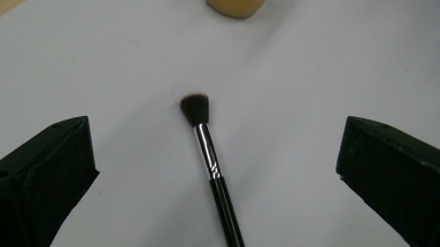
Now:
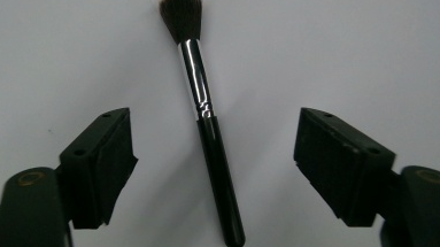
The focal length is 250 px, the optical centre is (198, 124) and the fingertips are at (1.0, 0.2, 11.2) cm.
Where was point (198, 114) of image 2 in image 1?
[210, 175]
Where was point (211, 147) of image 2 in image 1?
[222, 200]
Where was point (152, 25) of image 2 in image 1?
[174, 115]
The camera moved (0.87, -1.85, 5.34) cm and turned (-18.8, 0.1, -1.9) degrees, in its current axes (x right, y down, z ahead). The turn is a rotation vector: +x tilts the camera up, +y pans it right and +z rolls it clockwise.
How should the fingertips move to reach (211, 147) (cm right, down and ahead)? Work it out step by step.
In image 1: (222, 200)
Lens distortion: small
Without the rotation = (222, 200) rotated by (18.8, -0.1, 1.9) degrees = (219, 116)
Shift in y = 116 − 147 = -31 px
Pixels from centre = 116 − 124 = -8 px
Depth = (focal length × move down − pixels from centre × move ahead) / shift = (250 × (-1.85) − (-8) × 5.34) / (-31) = (-462.5 − (-42.72)) / (-31) = -419.78 / (-31) = 13.5 cm
Right of the camera = (x − centre x) × depth / focal length = (211 − 198) × 13.5 / 250 = 0.7 cm
Down from the camera = (y − centre y) × depth / focal length = (147 − 124) × 13.5 / 250 = 1.2 cm
Offset = (right, down, depth) − fingertips = (0.7, 1.2, 13.5) − (1.0, 0.2, 11.2) = (-0.3, 1.0, 2.3) cm
Between the fingers? no
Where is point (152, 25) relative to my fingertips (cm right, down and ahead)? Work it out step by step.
In image 1: (174, 115)
Lens distortion: small
Without the rotation = (174, 115) rotated by (18.8, -0.1, 1.9) degrees = (174, 28)
Shift in x = 174 − 152 = 22 px
Pixels from centre = 174 − 198 = -24 px
Depth = (focal length × move right − pixels from centre × move ahead) / shift = (250 × 0.87 − (-24) × 5.34) / 22 = (217.5 − (-128.16)) / 22 = 345.66 / 22 = 15.7 cm
Right of the camera = (x − centre x) × depth / focal length = (152 − 198) × 15.7 / 250 = -2.9 cm
Down from the camera = (y − centre y) × depth / focal length = (25 − 124) × 15.7 / 250 = -6.2 cm
Offset = (right, down, depth) − fingertips = (-2.9, -6.2, 15.7) − (1.0, 0.2, 11.2) = (-3.9, -6.4, 4.5) cm
Between the fingers? no
